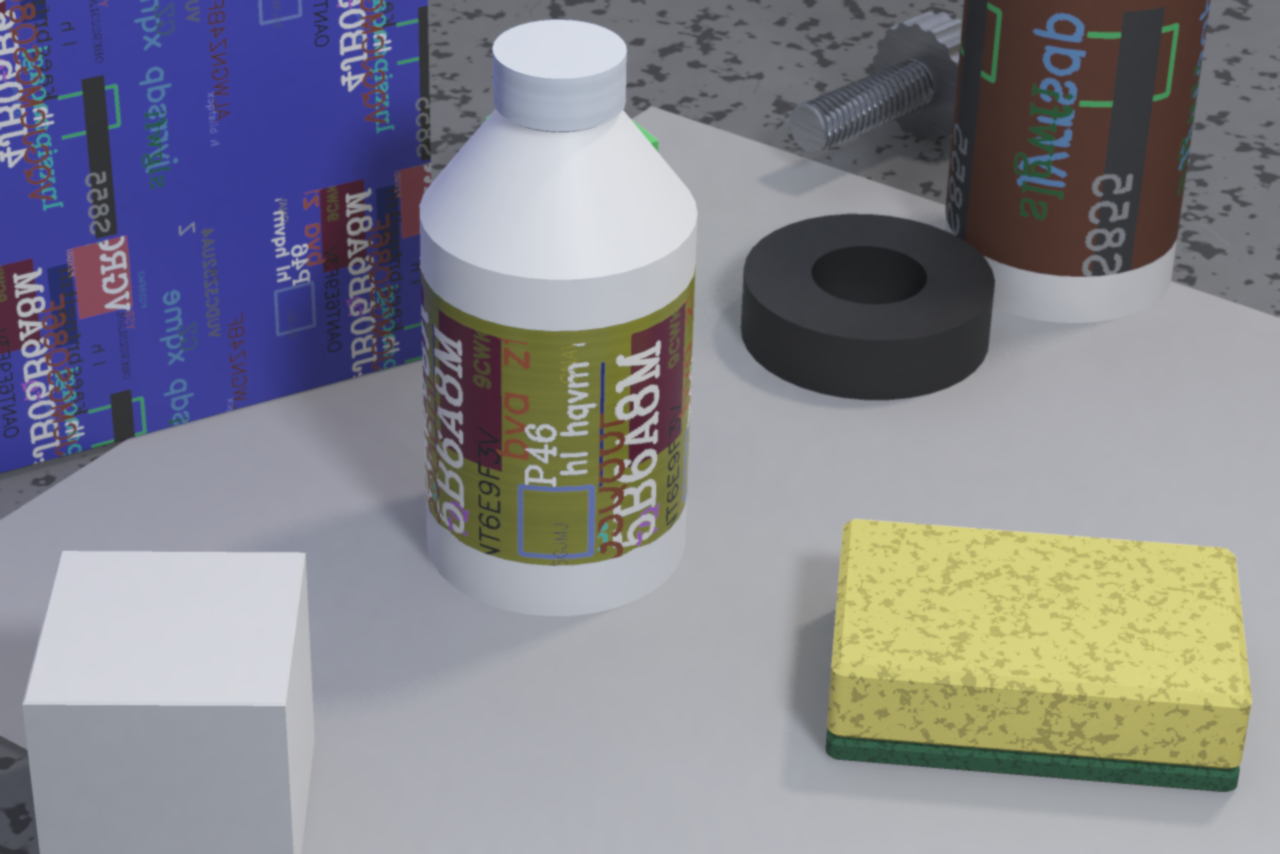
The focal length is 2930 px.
the block at (172, 704) z-depth = 59.1 centimeters
the sponge at (1039, 656) camera depth = 65.2 centimeters
the surface at (354, 68) depth (from camera) = 74.3 centimeters
camera depth of the bottle at (557, 338) = 66.2 centimeters
farther from lens, the bolt at (893, 90) or the surface at (1164, 697) = the bolt at (893, 90)
nearest pick (the surface at (153, 273), the surface at (190, 703)) = the surface at (190, 703)
farther one between the surface at (704, 288) and the surface at (72, 833) = the surface at (704, 288)
the surface at (362, 525) depth value = 73.5 centimeters
